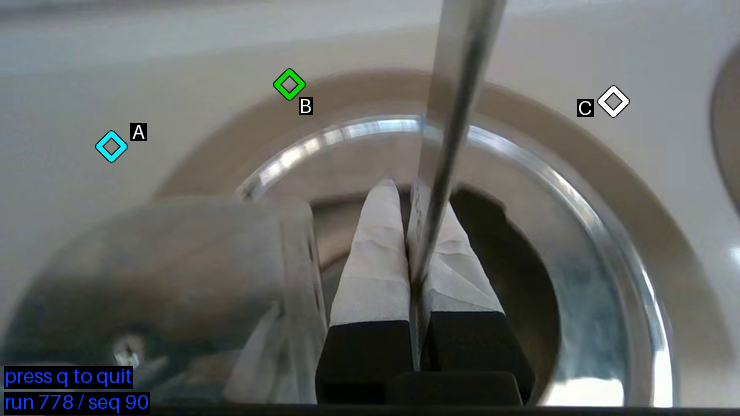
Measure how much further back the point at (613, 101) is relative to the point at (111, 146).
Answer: 1.4 inches
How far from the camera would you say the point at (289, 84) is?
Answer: 10.4 inches
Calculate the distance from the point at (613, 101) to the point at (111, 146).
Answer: 13.5 inches
